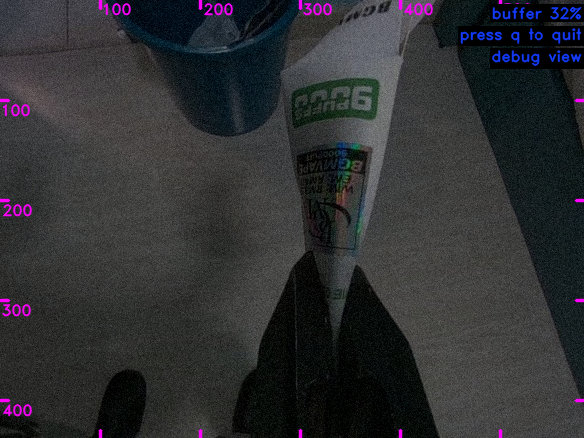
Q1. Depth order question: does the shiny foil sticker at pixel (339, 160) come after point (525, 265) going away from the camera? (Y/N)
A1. N

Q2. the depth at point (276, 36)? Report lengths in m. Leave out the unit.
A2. 0.531

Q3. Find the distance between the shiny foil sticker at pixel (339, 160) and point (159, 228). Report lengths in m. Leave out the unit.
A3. 0.711

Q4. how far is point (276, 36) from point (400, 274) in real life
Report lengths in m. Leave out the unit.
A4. 0.471

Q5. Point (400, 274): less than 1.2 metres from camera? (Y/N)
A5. Y

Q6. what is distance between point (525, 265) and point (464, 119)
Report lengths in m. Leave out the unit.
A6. 0.341

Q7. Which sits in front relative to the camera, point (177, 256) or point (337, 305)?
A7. point (337, 305)

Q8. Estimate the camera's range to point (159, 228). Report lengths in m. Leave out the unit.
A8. 0.727

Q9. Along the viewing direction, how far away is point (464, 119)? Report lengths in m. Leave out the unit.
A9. 0.840

